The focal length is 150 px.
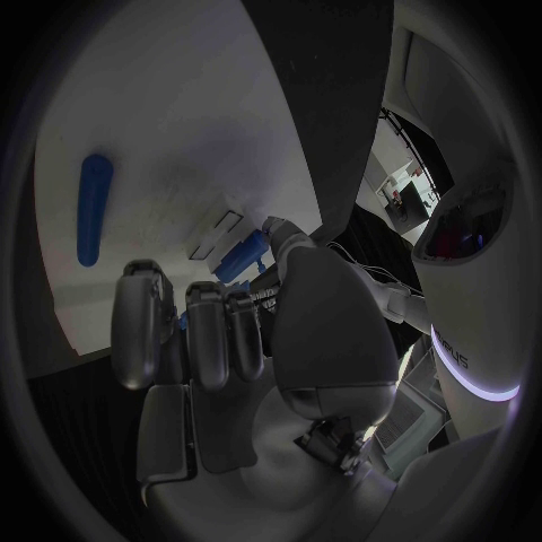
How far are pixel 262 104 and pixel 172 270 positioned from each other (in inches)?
5.73

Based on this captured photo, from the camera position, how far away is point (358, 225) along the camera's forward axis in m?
1.264

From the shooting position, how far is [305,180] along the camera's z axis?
5.83 inches

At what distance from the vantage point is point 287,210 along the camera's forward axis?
18.4 cm

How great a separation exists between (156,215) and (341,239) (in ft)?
4.727

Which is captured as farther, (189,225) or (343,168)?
(343,168)

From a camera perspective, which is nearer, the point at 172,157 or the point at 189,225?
the point at 172,157

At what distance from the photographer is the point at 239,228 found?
5.10 inches

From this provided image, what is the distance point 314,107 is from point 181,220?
0.379 feet

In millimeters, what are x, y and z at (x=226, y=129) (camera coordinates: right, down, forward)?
(-22, -60, 66)

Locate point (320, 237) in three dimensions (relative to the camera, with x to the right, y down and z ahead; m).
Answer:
(0.163, -0.080, 0.446)

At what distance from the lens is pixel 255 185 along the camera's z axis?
11.7 cm

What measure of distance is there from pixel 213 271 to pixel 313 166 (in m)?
0.135

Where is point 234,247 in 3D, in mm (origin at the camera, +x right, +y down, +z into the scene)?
(-32, -18, 145)

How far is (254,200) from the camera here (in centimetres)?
13.2

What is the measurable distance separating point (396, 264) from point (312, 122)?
5.049 feet

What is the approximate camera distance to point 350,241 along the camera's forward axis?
125.5cm

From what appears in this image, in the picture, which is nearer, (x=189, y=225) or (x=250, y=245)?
(x=189, y=225)

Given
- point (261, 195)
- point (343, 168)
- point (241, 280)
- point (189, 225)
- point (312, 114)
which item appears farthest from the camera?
point (241, 280)

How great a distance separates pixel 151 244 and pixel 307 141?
140mm

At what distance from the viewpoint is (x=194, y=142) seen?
0.203 ft

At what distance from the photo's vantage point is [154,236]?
93mm

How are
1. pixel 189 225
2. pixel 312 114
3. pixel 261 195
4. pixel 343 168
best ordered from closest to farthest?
pixel 312 114, pixel 189 225, pixel 261 195, pixel 343 168
